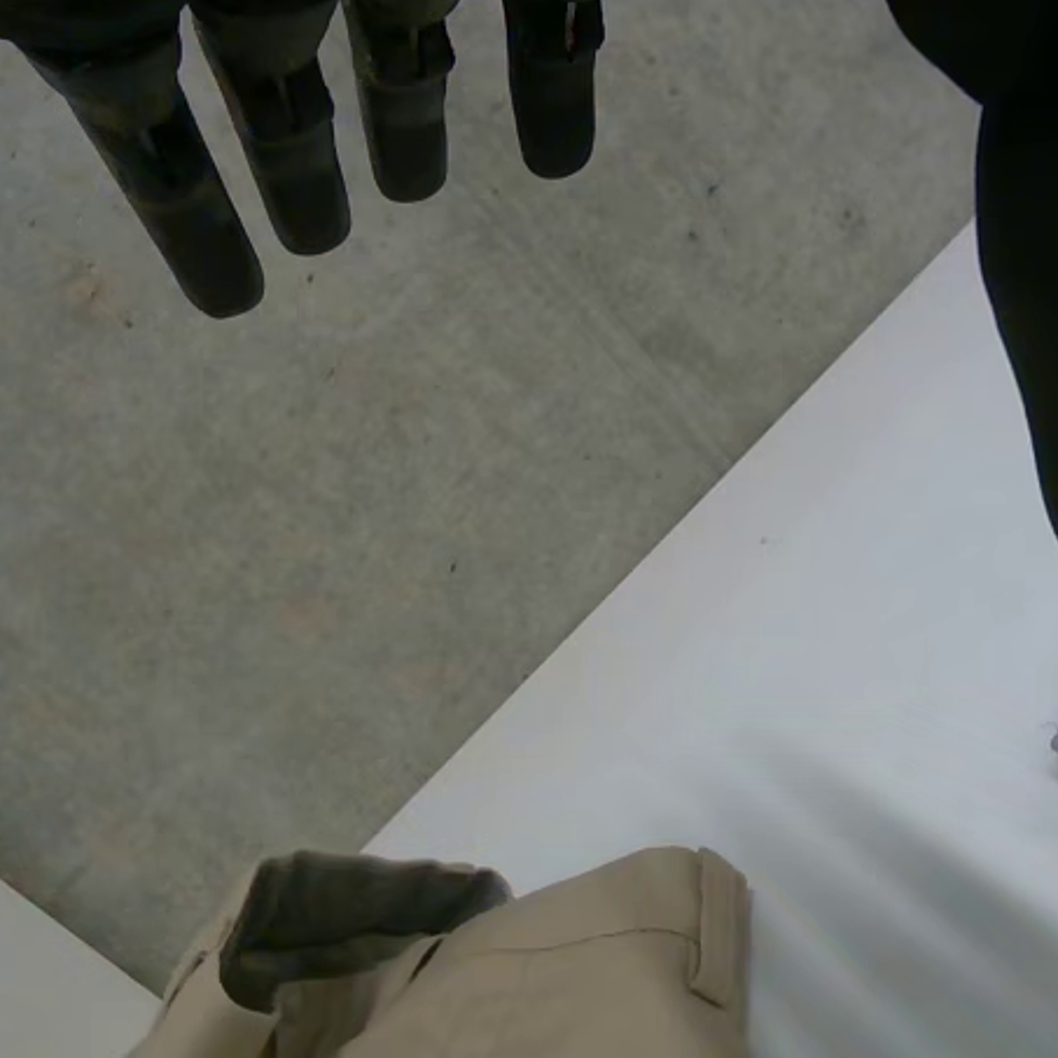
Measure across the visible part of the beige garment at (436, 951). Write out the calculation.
Actual size ≈ 17.0 cm
Edge pixels: (195, 951), (750, 951)
Size in pixels = 750 - 195 = 555 px
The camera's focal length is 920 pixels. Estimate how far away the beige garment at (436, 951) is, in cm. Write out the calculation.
Depth = focal length × actual size / size in pixels = 920 × 17.0 / 555 = 28.2 cm
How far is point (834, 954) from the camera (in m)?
0.281
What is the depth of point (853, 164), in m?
0.736
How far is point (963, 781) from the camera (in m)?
0.297
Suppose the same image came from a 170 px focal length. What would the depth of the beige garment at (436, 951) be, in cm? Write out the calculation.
Depth = focal length × actual size / size in pixels = 170 × 17.0 / 555 = 5.2 cm
